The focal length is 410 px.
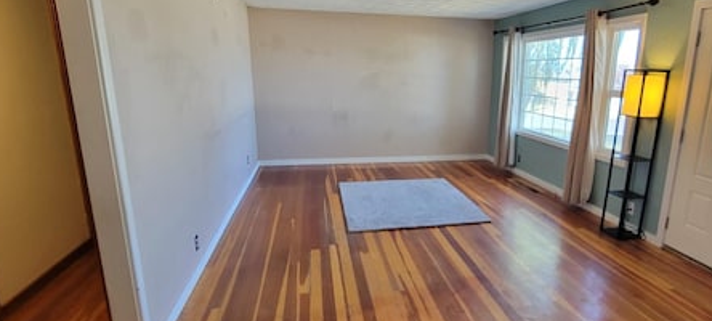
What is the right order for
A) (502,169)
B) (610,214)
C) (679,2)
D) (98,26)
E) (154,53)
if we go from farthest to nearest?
1. (502,169)
2. (610,214)
3. (679,2)
4. (154,53)
5. (98,26)

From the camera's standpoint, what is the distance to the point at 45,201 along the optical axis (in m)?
3.12

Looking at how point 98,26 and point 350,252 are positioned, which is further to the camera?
point 350,252

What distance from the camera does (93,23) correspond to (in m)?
1.83

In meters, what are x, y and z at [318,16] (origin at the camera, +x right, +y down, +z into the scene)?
(-0.49, -2.07, 6.19)

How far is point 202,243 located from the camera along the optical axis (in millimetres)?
3313

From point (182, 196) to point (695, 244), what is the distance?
379 cm

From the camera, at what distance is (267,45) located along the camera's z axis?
6.21 metres

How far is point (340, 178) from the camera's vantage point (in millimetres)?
5799

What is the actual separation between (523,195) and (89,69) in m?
4.39

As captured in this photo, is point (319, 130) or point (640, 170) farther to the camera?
point (319, 130)

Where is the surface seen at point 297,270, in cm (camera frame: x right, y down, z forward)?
(-42, 83, 317)

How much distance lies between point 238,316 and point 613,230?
329cm

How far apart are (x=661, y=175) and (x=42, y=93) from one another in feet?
15.5

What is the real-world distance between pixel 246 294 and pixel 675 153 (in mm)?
3454

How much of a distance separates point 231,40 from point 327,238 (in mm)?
2485

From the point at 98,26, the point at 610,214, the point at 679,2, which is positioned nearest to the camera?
the point at 98,26

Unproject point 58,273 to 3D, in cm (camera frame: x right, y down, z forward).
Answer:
(-204, 80, 319)

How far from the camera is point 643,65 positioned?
3.38 meters

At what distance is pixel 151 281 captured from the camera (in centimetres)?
226

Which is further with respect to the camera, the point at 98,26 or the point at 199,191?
the point at 199,191

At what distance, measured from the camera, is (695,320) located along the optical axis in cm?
222

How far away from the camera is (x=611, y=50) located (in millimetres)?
3818
